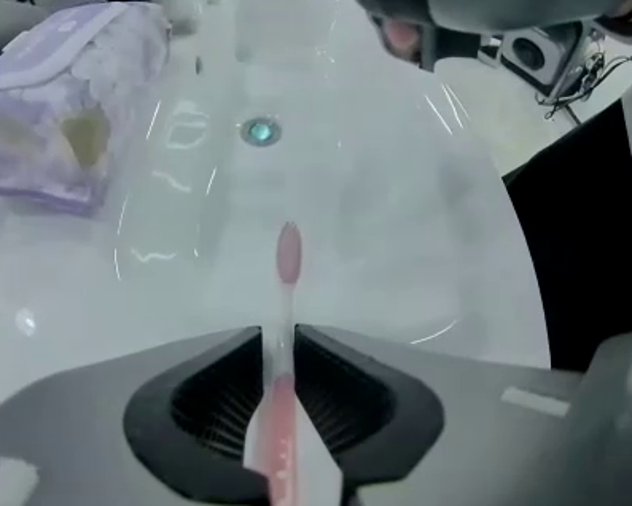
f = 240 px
<question>Let me know the depth of the spot at column 77, row 151.</question>
<answer>7.5 cm</answer>
<question>Is the spot at column 360, row 42 in front of the spot at column 97, row 99, as seen from the camera?</question>
<answer>no</answer>
<question>Find the depth of the spot at column 199, row 5.</question>
<answer>18.1 cm</answer>
<question>Is the distance from the camera to the spot at column 362, row 26 smaller than the distance from the camera to the spot at column 93, row 91?</question>
<answer>no</answer>
<question>I want to know how far the spot at column 134, row 69 is from the camera.</question>
<answer>9.8 cm</answer>
<question>Could you tell me how far apart the spot at column 77, row 151 and the spot at column 360, row 42 really are?</question>
<answer>35.0 cm</answer>
<question>Roughly how far is the spot at column 134, row 69 from the spot at column 199, row 5 in the actual scene?</question>
<answer>21.2 cm</answer>
